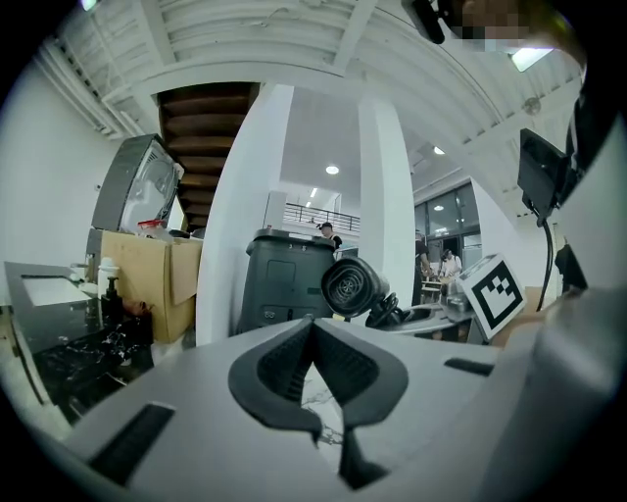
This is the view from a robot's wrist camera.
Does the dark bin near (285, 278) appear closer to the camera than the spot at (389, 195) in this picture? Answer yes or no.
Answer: no
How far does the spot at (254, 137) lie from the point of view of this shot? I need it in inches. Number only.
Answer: 32.8
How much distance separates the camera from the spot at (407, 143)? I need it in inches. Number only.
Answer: 150.3
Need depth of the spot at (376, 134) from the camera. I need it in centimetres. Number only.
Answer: 72.3
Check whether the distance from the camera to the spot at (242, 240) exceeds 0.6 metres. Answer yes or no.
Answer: yes
